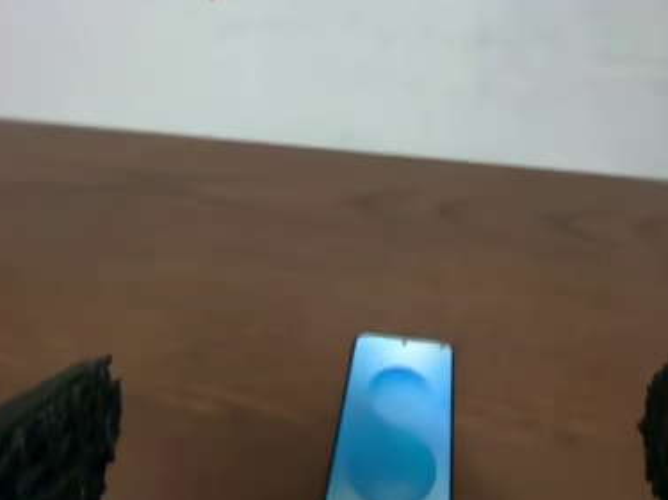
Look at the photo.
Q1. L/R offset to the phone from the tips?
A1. right 0.3 centimetres

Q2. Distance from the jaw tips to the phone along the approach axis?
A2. 17.6 centimetres

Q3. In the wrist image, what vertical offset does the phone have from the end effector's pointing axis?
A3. down 23.3 centimetres

